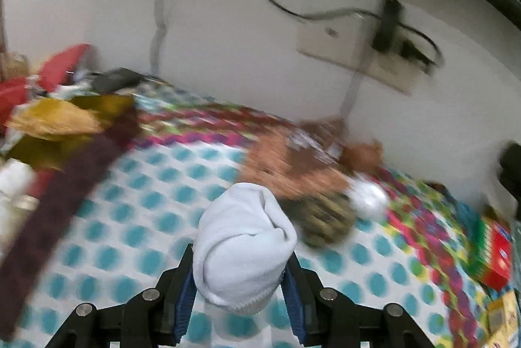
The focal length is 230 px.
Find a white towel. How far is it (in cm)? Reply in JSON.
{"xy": [245, 242], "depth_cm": 9.3}
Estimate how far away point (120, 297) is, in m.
0.154
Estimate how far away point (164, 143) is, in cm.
29.6
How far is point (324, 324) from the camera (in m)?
0.066
